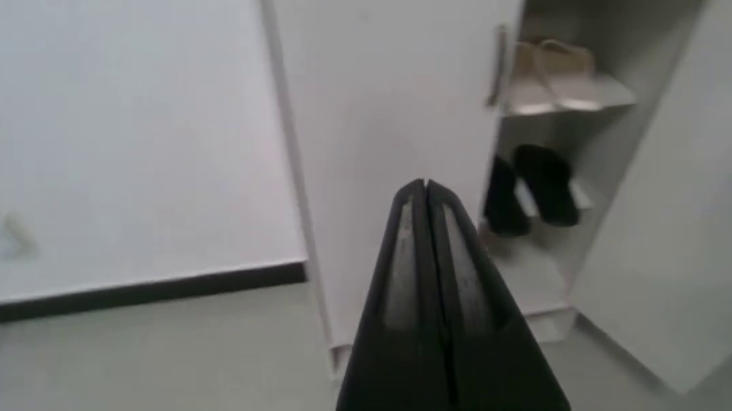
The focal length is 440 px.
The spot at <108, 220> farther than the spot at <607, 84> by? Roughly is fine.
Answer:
22 centimetres
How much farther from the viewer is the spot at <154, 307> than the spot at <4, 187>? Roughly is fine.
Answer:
21 centimetres
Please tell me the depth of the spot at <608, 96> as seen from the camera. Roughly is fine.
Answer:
53 centimetres
